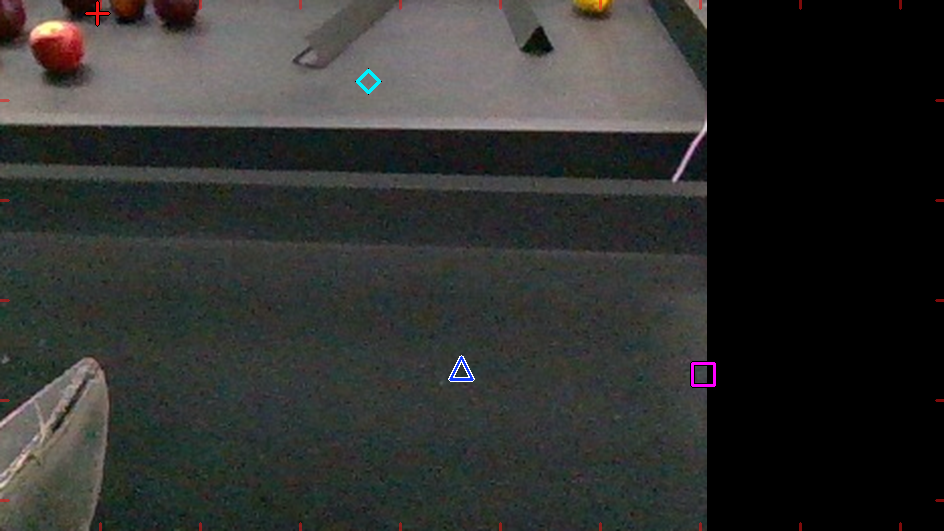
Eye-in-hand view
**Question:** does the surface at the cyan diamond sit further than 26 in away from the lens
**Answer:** Yes

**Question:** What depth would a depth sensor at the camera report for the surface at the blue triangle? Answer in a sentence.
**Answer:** The z-distance from the camera to the surface at the blue triangle is 26.5 in.

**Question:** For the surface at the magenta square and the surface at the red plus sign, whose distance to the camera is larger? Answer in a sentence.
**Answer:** Of the surface at the magenta square and the surface at the red plus sign, the more distant from the viewpoint is the surface at the red plus sign.

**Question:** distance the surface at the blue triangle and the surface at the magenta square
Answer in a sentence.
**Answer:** The surface at the magenta square lies at a distance from the surface at the blue triangle of about 7.9 in.

